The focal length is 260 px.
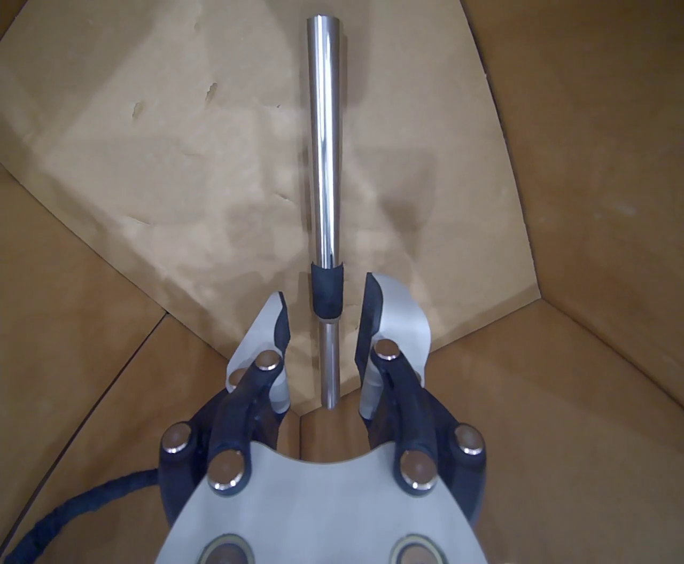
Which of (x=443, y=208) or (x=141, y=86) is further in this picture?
(x=443, y=208)

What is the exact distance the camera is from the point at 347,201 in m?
0.133

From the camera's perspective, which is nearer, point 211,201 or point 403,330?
point 403,330

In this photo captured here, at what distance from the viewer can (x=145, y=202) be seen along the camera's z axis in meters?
0.125

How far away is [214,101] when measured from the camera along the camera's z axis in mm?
106

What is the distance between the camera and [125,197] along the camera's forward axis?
0.404ft

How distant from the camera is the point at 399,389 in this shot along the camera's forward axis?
76mm

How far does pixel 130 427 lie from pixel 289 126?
15.3 cm

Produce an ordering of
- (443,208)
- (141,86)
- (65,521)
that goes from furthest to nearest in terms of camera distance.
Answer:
(443,208) > (141,86) > (65,521)

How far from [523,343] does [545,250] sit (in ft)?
0.200

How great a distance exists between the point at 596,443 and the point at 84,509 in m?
0.212

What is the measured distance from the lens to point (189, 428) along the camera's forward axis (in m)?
0.070

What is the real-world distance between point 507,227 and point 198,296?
0.187 m

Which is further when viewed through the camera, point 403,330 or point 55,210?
point 55,210

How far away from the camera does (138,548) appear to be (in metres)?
0.093

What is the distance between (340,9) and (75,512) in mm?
211

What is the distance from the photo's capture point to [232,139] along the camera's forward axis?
114mm

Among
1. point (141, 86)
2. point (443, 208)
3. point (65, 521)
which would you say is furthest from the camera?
point (443, 208)

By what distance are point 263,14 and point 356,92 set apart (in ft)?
0.149

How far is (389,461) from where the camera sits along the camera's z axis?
0.199 feet

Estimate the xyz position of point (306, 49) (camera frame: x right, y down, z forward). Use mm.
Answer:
(-12, -94, 99)

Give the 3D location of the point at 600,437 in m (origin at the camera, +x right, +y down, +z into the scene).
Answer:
(0.122, 0.071, 0.110)

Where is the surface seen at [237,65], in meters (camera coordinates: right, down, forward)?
(-0.040, -0.088, 0.100)
